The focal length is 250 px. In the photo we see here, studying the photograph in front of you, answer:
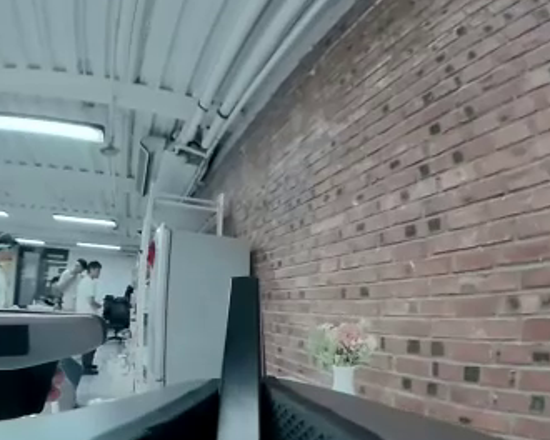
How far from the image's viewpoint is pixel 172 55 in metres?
1.864

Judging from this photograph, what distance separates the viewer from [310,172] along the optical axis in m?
1.342

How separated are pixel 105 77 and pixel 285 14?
1.771 metres

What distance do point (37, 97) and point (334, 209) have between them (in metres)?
3.115

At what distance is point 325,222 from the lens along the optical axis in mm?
1174

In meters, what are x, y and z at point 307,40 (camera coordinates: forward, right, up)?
(1.513, 0.238, 1.178)

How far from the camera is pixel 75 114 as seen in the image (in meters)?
2.241

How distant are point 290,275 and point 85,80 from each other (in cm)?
246.9

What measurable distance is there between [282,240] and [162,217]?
51.66 inches

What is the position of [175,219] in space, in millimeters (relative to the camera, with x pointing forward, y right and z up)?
(2268, -932, 19)

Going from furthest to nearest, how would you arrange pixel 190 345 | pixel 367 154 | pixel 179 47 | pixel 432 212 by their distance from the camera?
pixel 179 47, pixel 190 345, pixel 367 154, pixel 432 212

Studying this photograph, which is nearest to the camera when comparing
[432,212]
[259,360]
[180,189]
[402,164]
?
[259,360]

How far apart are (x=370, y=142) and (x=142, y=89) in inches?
85.19

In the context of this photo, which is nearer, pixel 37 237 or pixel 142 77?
pixel 142 77

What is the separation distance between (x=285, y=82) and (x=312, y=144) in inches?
28.09

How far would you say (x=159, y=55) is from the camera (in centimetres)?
184.1

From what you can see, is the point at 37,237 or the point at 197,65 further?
the point at 37,237

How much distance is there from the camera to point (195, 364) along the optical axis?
4.105ft

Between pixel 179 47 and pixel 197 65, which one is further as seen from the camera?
pixel 197 65

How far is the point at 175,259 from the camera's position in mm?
1369

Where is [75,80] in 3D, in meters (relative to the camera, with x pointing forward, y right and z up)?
(1.773, -1.769, 1.349)

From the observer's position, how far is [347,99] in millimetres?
1179

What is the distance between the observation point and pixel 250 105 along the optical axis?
215.5cm
